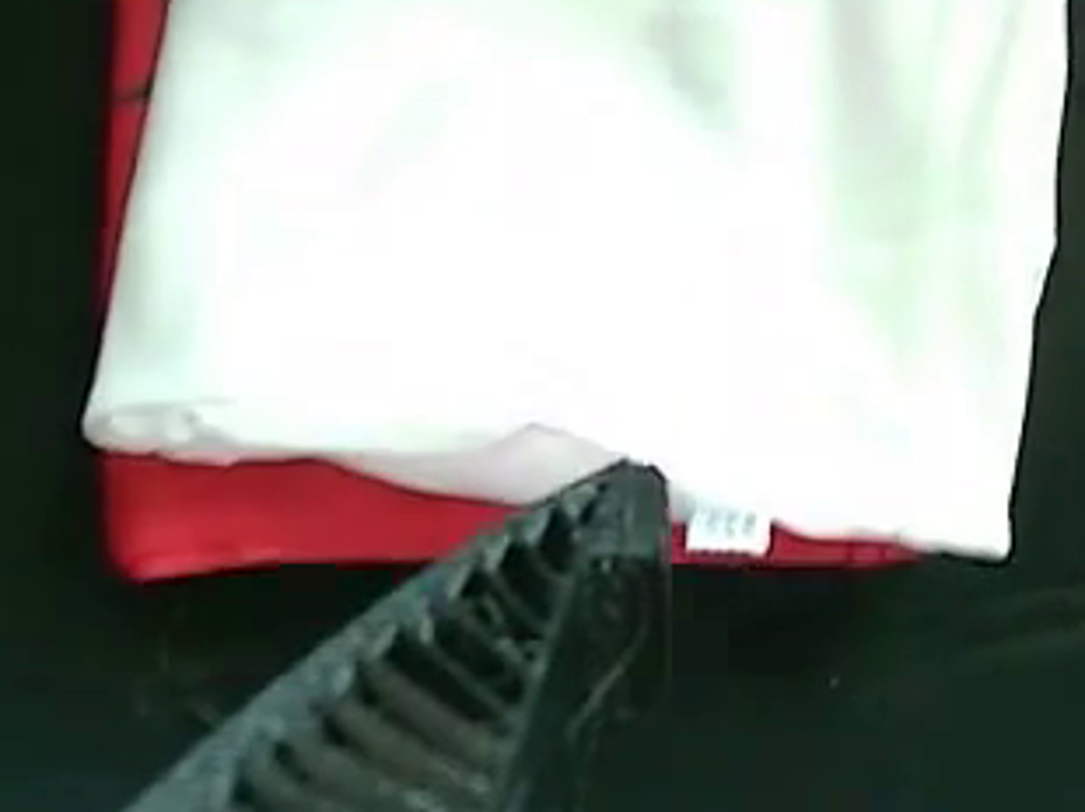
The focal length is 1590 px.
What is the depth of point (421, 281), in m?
0.285
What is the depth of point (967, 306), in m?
0.302
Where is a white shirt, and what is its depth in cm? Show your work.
Pixel: (589, 148)
Edge pixels: (153, 88), (1055, 177)
Span in pixels = √((1055 - 153)² + (177 - 88)²) = 906 px
True span ≈ 17.3 cm
Distance from the camera = focal length × true span / span in pixels = 1590 × 17.3 / 906 = 30.4 cm
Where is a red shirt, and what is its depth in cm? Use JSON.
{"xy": [187, 512], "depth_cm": 28.0}
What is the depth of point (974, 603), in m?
0.332
